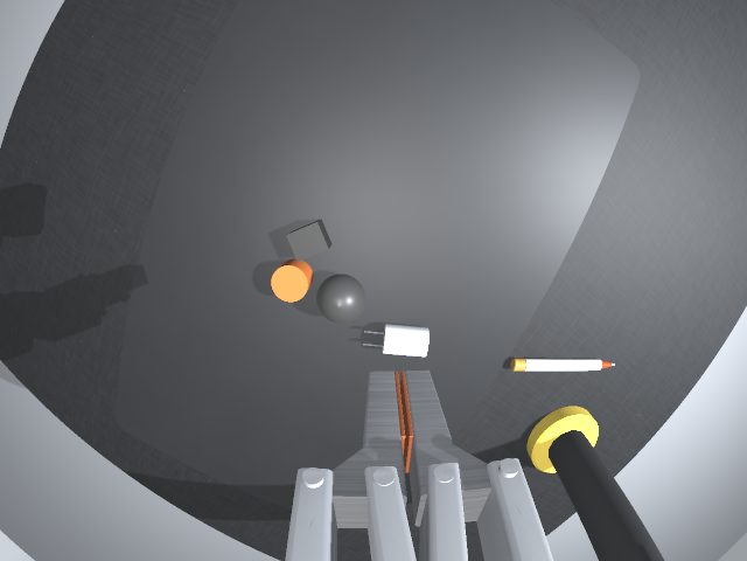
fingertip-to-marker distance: 0.304 m.
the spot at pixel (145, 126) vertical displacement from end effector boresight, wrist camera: 0.082 m up.
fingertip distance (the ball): 0.192 m.
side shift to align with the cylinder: 0.072 m to the left.
